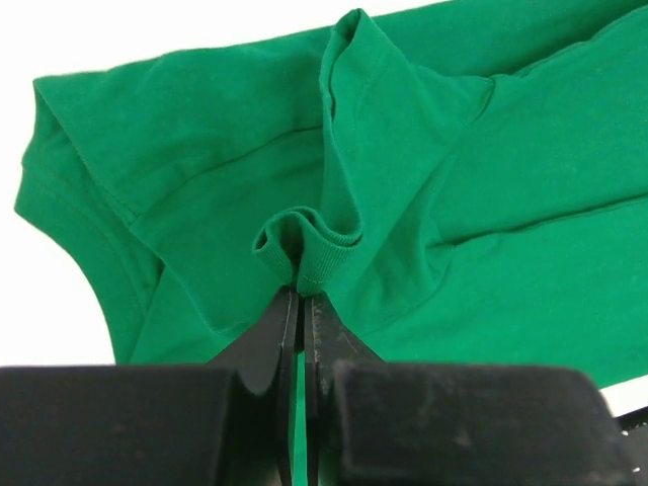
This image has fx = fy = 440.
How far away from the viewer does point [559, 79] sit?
I'd say 26.7cm.
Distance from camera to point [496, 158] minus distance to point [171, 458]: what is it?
I'd say 23.2cm.
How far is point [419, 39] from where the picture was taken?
24.7cm, roughly.
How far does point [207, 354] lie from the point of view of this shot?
It's roughly 23.4cm from the lens.
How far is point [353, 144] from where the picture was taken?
Its depth is about 19.7cm.
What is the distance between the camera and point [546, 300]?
It's 27.8cm away.
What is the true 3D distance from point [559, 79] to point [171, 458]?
The distance is about 30.3cm.
